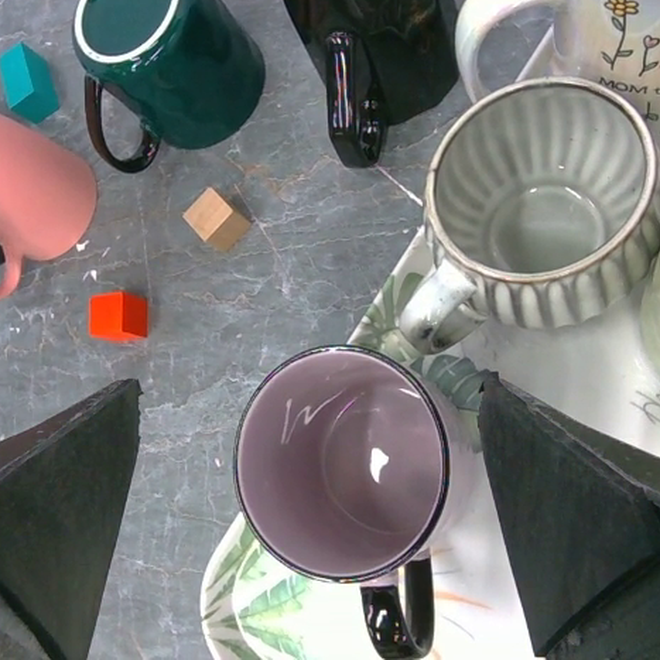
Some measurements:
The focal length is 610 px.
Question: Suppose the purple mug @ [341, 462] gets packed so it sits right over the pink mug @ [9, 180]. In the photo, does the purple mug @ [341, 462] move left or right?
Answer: left

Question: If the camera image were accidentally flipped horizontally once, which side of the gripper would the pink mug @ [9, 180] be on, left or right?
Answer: right

